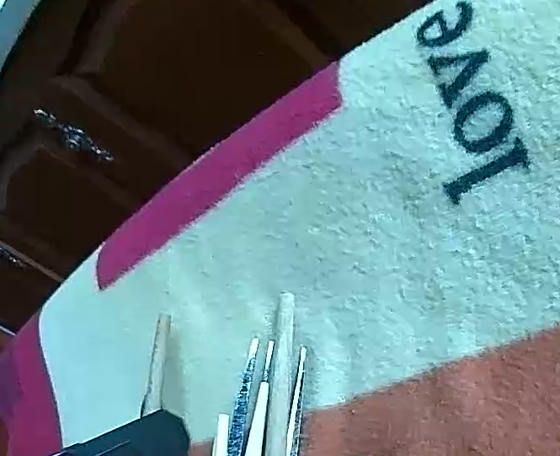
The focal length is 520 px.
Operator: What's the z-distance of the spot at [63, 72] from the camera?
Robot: The spot at [63, 72] appears at a camera distance of 64.5 cm.
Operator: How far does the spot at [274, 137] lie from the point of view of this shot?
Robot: The spot at [274, 137] sits 17.6 cm from the camera.
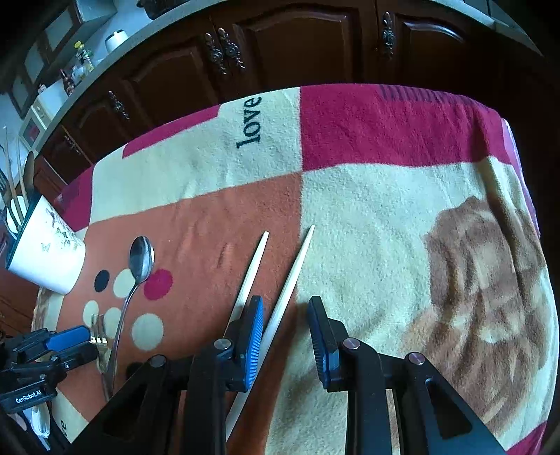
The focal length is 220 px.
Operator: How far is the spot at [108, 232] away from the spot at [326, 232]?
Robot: The 3D distance between the spot at [108, 232] and the spot at [326, 232] comes to 26.9 cm.
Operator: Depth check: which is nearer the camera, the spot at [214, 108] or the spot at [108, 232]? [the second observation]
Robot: Looking at the spot at [214, 108] and the spot at [108, 232], what sits nearer the lens is the spot at [214, 108].
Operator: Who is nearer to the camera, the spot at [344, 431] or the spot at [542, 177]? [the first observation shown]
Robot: Between the spot at [344, 431] and the spot at [542, 177], the lens is nearest to the spot at [542, 177].
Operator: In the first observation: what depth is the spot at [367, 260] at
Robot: The range from the camera to the spot at [367, 260] is 14.8 cm.
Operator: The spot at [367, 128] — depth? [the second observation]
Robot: Seen from the camera, the spot at [367, 128] lies at a depth of 15.7 cm.
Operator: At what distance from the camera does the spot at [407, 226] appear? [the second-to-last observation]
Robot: The photo places the spot at [407, 226] at a depth of 13.9 cm.
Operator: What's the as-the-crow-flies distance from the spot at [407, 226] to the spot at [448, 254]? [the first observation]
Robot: The actual distance between the spot at [407, 226] and the spot at [448, 254] is close to 1.5 cm.
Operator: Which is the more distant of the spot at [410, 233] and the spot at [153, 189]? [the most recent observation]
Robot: In terms of distance to the camera, between the spot at [410, 233] and the spot at [153, 189] the larger belongs to the spot at [153, 189].
